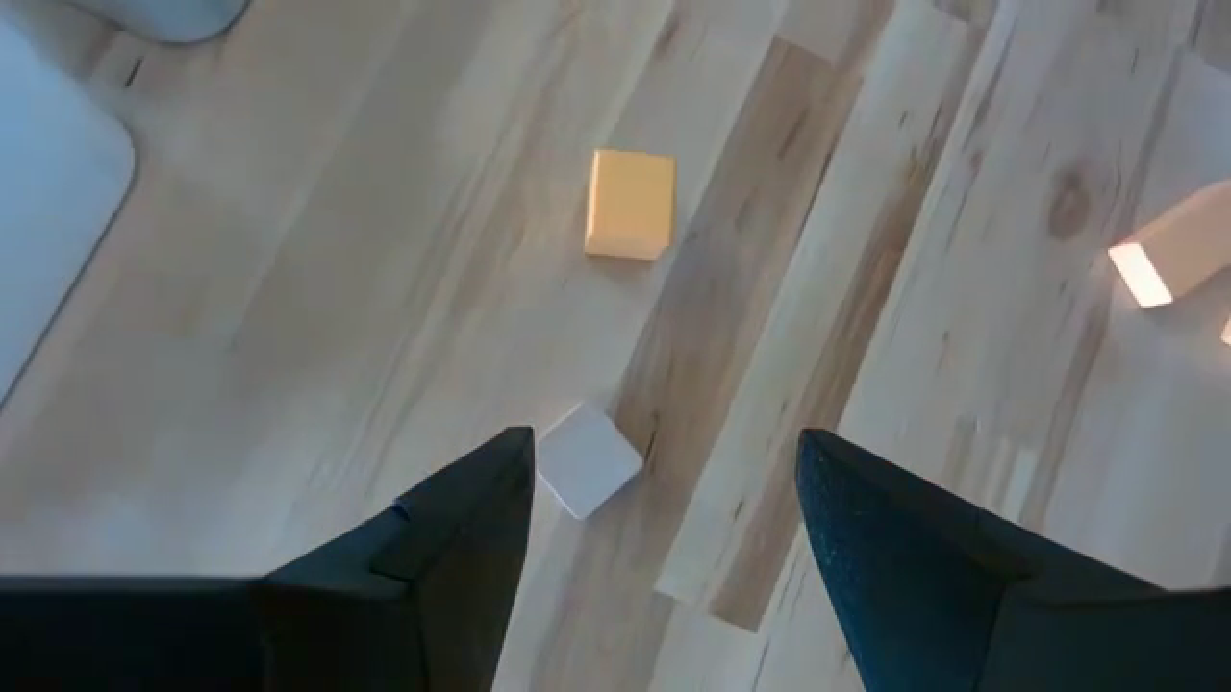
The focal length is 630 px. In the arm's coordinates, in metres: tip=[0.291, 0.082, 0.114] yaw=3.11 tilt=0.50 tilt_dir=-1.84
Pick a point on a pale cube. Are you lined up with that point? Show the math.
Pale cube: pixel (585, 462)
Spot straight below the gripper: (615, 449)
Offset right in the image ≈ -0.010 m
Offset up in the image ≈ -0.004 m
Image right, in the arm's axes = (cos(yaw), sin(yaw)) = (cos(3.11), sin(3.11)) = (-1.000, 0.032)
Image up, in the arm's axes = (-sin(yaw), cos(yaw)) = (-0.032, -1.000)
Move = offset right × image right + offset up × image up = -0.010 × (-1.000, 0.032) + (-0.004) × (-0.032, -1.000) = (0.010, 0.004) m
Target = tip + move = (0.291, 0.082) + (0.010, 0.004) = (0.301, 0.086) m
Distance to move = √(0.010² + 0.004²) = 0.011 m
Lined up (within 0.02 m)? 0.011 < 0.02, so yes
